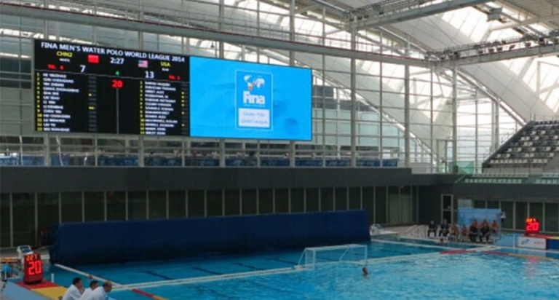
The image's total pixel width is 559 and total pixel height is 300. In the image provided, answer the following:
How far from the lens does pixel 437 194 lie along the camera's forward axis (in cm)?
4491

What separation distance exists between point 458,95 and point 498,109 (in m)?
3.03

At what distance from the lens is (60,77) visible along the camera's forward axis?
28172 millimetres

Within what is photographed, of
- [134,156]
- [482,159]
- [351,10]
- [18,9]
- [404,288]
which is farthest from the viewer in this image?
[482,159]

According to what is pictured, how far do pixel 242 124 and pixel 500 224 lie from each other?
14.6 metres

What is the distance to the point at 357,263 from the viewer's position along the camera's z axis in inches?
1152

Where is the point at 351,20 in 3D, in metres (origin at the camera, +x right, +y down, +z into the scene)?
(4.12, -7.34, 40.31)

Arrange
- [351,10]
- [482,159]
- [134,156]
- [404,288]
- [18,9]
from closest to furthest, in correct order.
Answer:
1. [404,288]
2. [18,9]
3. [134,156]
4. [351,10]
5. [482,159]

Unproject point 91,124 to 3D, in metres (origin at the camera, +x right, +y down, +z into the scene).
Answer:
(-7.64, -1.02, 28.81)

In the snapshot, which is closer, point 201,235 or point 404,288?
point 404,288

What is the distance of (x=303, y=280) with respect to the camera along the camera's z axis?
24906mm

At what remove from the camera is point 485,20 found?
45188 mm

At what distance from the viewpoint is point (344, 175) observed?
1570 inches

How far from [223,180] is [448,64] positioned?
1770cm

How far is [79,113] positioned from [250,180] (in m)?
10.2

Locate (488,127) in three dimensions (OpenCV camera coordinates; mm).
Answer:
(14709, -1617, 50031)

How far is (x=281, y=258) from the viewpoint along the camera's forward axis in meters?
31.4

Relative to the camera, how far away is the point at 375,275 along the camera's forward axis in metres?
26.1

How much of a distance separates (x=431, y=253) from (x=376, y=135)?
40.1 feet

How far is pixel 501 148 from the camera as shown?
49.0m

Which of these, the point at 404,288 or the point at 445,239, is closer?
the point at 404,288

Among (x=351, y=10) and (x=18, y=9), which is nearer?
(x=18, y=9)

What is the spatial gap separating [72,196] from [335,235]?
13185 millimetres
